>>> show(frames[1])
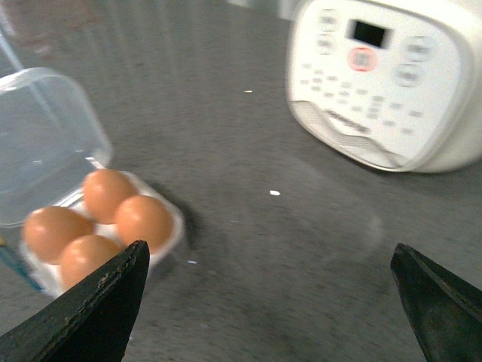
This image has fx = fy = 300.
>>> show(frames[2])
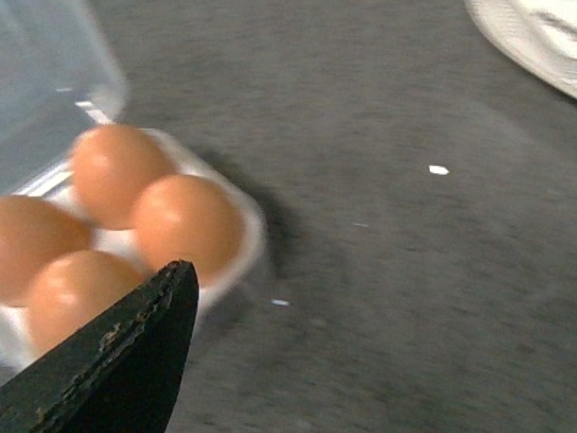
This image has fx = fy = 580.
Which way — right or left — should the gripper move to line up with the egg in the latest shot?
left
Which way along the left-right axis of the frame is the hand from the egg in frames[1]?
right
